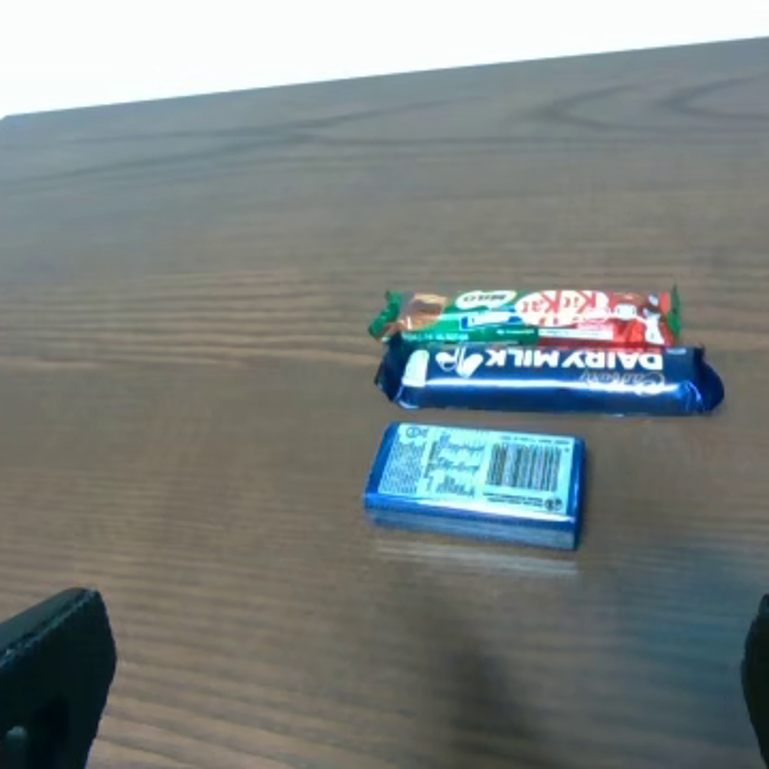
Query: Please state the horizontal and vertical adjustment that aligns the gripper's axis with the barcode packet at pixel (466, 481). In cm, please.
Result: Move the gripper 1.6 cm to the right and 7.0 cm down.
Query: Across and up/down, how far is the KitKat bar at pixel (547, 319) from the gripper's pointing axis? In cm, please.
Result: To center the KitKat bar at pixel (547, 319) on the tool axis, the gripper moves 5.6 cm to the right and 3.8 cm down.
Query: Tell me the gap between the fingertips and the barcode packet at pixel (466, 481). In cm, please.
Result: That's about 15.6 cm.
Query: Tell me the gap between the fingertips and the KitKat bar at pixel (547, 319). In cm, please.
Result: That's about 23.1 cm.
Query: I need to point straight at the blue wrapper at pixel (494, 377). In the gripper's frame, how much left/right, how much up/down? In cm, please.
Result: The in-plane displacement from the gripper axis to the blue wrapper at pixel (494, 377) amounts to 3.1 cm to the right and 5.4 cm down.
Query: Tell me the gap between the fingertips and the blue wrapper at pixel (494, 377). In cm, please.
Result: That's about 20.4 cm.
